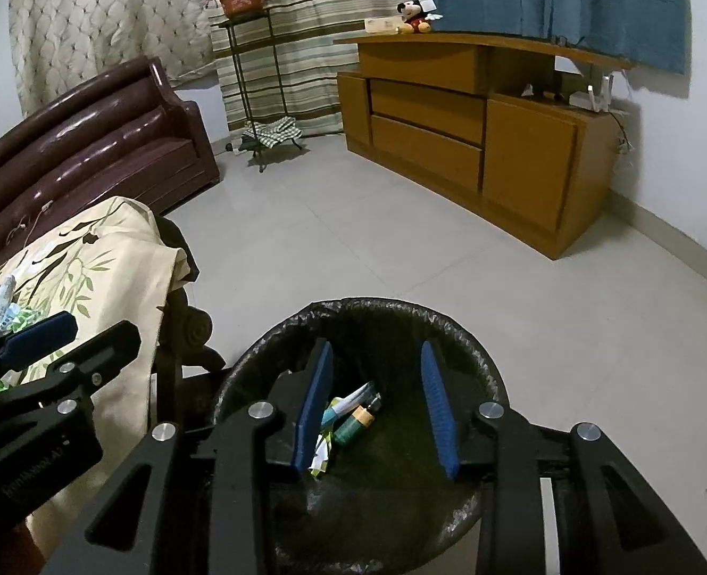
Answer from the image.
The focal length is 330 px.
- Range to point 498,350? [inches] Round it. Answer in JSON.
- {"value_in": 31}
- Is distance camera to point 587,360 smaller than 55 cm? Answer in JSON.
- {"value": false}
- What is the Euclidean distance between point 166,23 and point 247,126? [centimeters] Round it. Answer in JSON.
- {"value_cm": 109}
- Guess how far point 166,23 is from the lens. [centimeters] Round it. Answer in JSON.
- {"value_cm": 143}
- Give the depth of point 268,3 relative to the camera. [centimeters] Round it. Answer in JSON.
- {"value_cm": 141}
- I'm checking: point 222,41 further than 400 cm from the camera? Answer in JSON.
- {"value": false}
